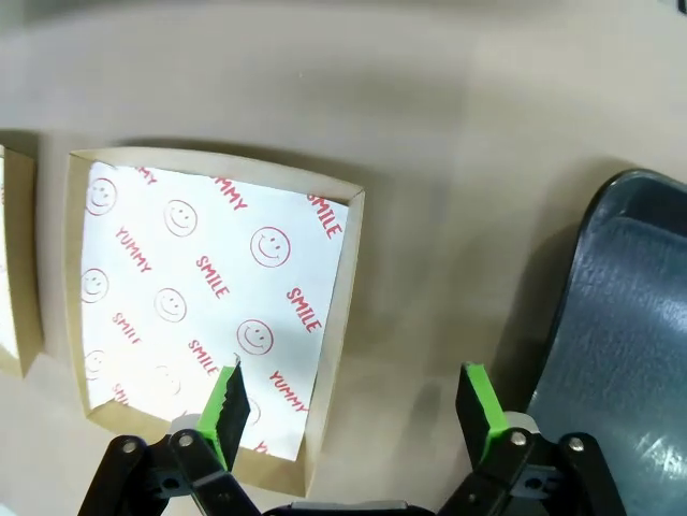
the empty lined box at (216,291) depth estimate	175 millimetres
the surface at (607,143) to the empty lined box at (216,291) dist	190 millimetres
the surface at (628,87) distance from lens	130 millimetres
